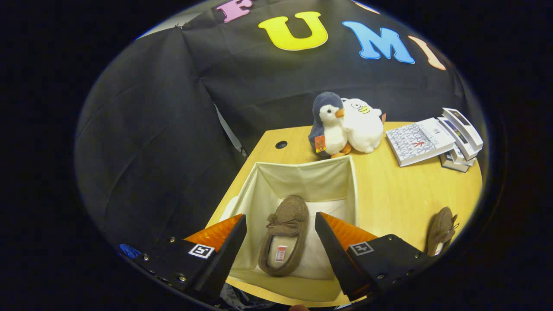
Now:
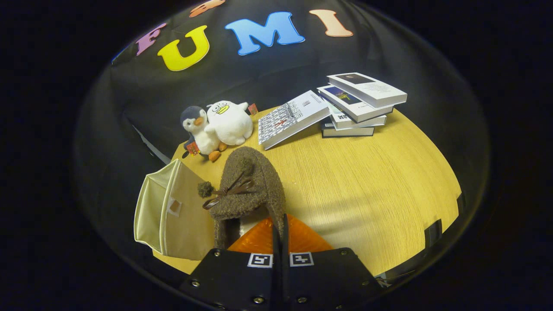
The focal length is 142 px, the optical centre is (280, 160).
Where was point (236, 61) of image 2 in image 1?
[356, 61]
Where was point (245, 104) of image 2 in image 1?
[379, 111]
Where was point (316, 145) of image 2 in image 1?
[438, 172]
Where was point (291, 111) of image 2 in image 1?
[425, 135]
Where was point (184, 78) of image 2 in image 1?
[292, 60]
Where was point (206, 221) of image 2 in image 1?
hidden
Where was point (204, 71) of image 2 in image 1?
[321, 60]
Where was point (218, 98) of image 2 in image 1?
[331, 93]
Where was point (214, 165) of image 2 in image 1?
hidden
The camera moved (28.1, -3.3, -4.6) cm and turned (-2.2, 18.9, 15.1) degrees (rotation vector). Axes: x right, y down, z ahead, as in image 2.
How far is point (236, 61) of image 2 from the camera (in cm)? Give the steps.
Match in image 1: (356, 61)
Lens distortion: too large to triangulate
Estimated depth ≈ 51.6 cm
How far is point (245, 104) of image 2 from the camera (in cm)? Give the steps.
Match in image 1: (379, 111)
Lens distortion: too large to triangulate
Estimated depth ≈ 50.4 cm
